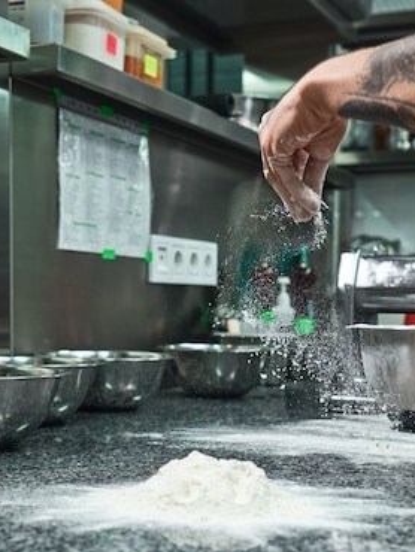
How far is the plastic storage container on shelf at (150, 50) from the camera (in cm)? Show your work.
Edge pixels: (126, 34), (175, 57)
True span ≈ 13.0 cm
Span in pixels = sqrt((175 - 126)^2 + (57 - 34)^2) = 54 px
Focal length ≈ 850 px
Distance from the camera = focal length * true span / span in pixels = 850 * 13.0 / 54 = 204.6 cm
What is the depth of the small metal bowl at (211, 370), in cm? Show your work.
Edge pixels: (162, 350), (261, 354)
True span ≈ 23.0 cm
Span in pixels = sqrt((261 - 162)^2 + (354 - 350)^2) = 99 px
Distance from the camera = focal length * true span / span in pixels = 850 * 23.0 / 99 = 197.5 cm
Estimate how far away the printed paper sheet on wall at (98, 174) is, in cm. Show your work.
Edge pixels: (104, 120), (104, 257)
True span ≈ 34.4 cm
Span in pixels = 257 - 120 = 137 px
Distance from the camera = focal length * true span / span in pixels = 850 * 34.4 / 137 = 213.4 cm
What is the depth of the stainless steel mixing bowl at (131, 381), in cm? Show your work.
Edge pixels: (84, 406), (167, 357)
True span ≈ 19.4 cm
Span in pixels = sqrt((167 - 84)^2 + (406 - 357)^2) = 96 px
Distance from the camera = focal length * true span / span in pixels = 850 * 19.4 / 96 = 171.8 cm
